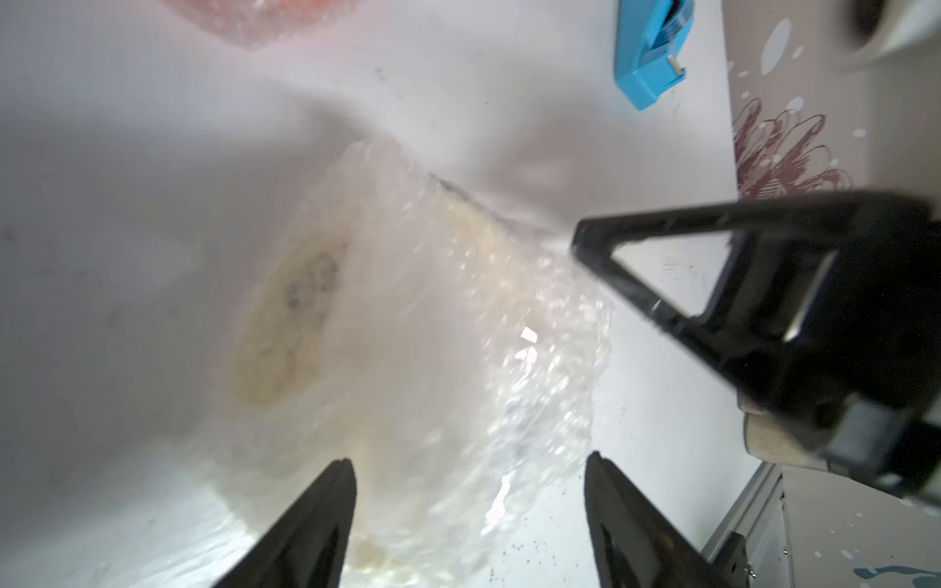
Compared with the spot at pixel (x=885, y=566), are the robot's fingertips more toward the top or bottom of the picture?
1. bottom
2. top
2. top
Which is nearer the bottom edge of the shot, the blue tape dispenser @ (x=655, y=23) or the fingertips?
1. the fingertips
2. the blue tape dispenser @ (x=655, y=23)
1. the fingertips
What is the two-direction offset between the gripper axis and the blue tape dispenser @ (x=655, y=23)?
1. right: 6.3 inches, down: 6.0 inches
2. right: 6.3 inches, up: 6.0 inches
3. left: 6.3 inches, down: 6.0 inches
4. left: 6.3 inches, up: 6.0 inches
2. right: 6.3 inches, up: 6.0 inches
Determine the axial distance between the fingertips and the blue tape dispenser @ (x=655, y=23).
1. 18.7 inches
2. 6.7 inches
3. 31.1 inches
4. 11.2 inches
4. 11.2 inches
